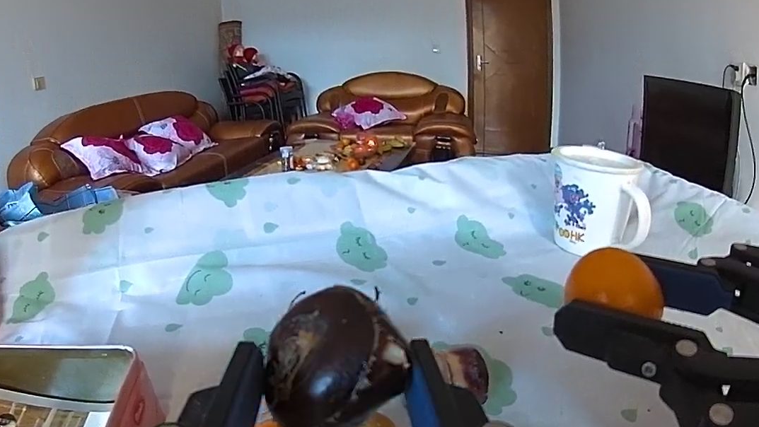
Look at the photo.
Query: Working rightmost-first in the camera view, which should be grasped before the other, the white mug or the dark purple-brown fruit @ column 338, row 372?
Result: the white mug
Query: If a flash went off at the camera, which object would its light reach last, the white mug or the dark purple-brown fruit @ column 338, row 372?
Result: the white mug
Query: If every pixel's y is replaced by the image height minus y, which side of the dark purple-brown fruit @ column 338, row 372 does the white mug land on, left or right?
Result: right
